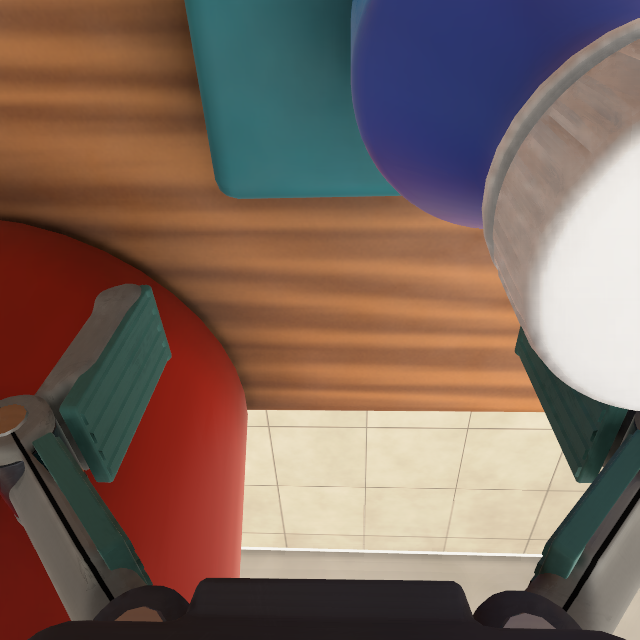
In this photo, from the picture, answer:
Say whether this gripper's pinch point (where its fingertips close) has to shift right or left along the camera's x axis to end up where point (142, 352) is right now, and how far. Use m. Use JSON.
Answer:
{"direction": "left", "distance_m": 0.049}

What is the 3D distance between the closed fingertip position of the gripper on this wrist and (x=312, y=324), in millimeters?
126

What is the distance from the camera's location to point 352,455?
5.282ft

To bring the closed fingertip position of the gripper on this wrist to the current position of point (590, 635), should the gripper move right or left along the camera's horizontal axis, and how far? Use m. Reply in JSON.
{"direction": "right", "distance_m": 0.023}

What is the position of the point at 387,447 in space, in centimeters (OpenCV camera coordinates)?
(21.1, 39.9, 157.8)

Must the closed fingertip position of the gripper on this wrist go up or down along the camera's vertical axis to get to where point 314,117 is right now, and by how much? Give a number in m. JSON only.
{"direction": "up", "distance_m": 0.060}

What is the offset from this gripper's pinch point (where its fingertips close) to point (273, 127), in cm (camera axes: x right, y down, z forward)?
(-1.9, -5.8, 1.7)

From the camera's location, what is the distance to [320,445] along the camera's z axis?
5.211 ft

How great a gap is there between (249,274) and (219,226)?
0.091 feet

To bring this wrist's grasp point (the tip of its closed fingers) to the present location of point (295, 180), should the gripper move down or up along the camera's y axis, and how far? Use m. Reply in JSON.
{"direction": "up", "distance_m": 0.044}

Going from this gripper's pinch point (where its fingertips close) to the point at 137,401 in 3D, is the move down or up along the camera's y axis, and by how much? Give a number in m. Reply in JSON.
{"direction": "down", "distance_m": 0.021}

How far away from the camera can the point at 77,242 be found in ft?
0.76

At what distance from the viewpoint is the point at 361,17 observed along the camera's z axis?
72 millimetres

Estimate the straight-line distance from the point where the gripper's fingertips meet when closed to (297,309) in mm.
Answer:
121

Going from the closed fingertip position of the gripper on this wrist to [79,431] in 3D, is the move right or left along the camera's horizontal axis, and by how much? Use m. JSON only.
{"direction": "left", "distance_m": 0.053}

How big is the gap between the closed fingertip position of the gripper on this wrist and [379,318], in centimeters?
12.3

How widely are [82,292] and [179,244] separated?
50 millimetres

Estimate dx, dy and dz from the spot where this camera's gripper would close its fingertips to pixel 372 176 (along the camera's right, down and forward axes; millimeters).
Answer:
(12, -45, 25)

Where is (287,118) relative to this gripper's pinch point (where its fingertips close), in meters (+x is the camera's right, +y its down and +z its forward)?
(-0.015, -0.060, 0.016)

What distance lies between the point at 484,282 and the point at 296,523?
179.9 cm
